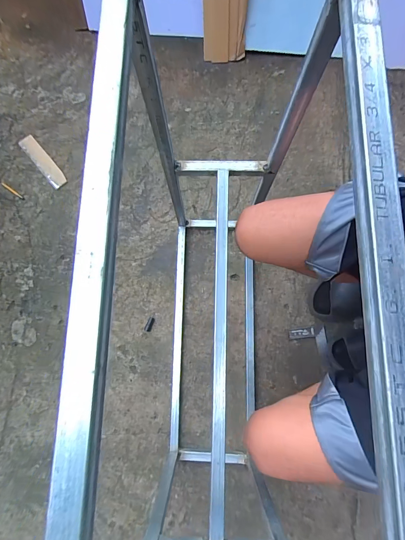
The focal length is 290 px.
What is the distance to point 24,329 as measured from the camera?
75.5cm

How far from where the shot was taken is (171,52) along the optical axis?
34.90 inches

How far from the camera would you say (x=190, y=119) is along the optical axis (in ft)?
2.868

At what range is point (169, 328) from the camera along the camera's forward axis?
2.485 ft

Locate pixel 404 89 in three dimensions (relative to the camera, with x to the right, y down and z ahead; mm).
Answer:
(637, -568, 905)

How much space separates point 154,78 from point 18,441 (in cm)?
84.1

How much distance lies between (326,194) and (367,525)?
2.498 feet

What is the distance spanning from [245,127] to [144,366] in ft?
2.465

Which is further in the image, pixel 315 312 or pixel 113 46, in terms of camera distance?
pixel 315 312

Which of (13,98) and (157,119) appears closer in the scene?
(157,119)

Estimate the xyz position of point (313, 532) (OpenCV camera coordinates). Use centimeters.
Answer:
(25.7, 60.8, 66.5)

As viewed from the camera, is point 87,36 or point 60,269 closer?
point 60,269

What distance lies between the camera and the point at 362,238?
19.4 centimetres

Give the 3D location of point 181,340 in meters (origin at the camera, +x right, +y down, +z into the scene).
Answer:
(-0.054, 0.184, 0.754)

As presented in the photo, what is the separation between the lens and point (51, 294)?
30.45 inches

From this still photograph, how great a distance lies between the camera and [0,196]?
81.4cm

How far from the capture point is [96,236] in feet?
0.594

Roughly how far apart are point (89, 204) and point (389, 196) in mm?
192

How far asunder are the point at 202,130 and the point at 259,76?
258 mm

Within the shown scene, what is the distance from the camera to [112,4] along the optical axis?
21.2 centimetres

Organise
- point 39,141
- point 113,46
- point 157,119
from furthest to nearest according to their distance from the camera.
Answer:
point 39,141, point 157,119, point 113,46

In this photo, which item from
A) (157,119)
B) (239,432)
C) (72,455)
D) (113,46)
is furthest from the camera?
(239,432)

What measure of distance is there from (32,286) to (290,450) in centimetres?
72.0
